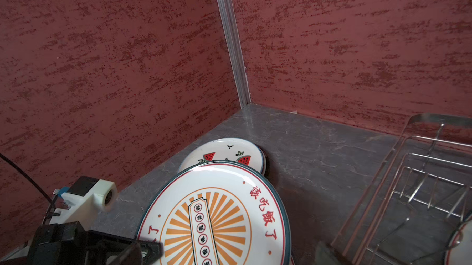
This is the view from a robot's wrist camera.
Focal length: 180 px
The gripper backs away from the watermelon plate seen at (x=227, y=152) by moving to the left.
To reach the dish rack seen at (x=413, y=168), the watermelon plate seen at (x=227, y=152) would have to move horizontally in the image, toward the right.
